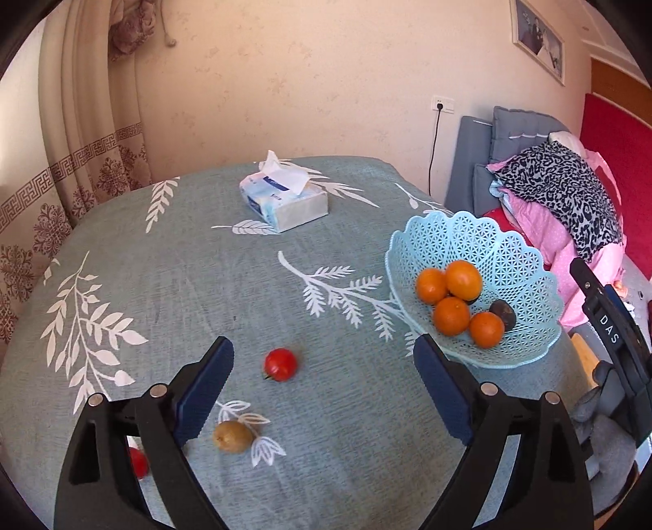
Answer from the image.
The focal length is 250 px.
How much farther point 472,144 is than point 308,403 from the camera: 101.2 cm.
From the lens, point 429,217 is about 29.5 cm away.
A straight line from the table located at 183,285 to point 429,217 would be 31.9 cm long.
